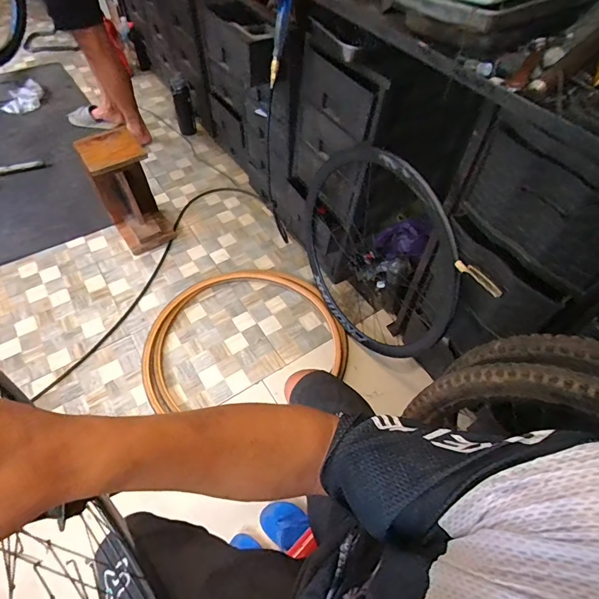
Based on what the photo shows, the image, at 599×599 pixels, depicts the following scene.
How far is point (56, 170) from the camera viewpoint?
181.5cm

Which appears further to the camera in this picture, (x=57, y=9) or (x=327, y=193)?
(x=57, y=9)

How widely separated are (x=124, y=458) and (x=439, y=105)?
878 mm

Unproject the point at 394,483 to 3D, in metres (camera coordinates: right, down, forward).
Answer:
(0.070, 0.136, 0.286)

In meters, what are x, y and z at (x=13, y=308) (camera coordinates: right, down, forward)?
(-1.022, 0.034, 1.389)

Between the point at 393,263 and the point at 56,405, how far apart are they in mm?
1121

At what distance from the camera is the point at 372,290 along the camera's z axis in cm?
145.8

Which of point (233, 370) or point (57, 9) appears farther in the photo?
point (57, 9)

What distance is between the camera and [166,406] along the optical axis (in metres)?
1.20

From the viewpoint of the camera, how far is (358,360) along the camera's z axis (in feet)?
4.29

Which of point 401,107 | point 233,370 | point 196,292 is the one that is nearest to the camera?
point 401,107

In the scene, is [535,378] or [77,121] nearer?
[535,378]

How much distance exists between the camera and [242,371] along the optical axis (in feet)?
4.19

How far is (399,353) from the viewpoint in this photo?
125.9 centimetres

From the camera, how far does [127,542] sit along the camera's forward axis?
1.771ft

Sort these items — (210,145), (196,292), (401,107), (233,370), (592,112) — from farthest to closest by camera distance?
(210,145) > (196,292) > (233,370) > (401,107) > (592,112)

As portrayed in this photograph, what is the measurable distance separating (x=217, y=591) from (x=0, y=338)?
4.021 feet

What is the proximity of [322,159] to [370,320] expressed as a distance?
0.55 metres

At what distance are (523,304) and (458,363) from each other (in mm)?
185

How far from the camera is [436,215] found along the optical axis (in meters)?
0.90

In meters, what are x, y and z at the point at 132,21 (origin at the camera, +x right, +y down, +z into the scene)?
(-0.981, -1.634, 2.283)

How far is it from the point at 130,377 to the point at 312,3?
1.18m

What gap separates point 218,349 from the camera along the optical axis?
1.33 metres
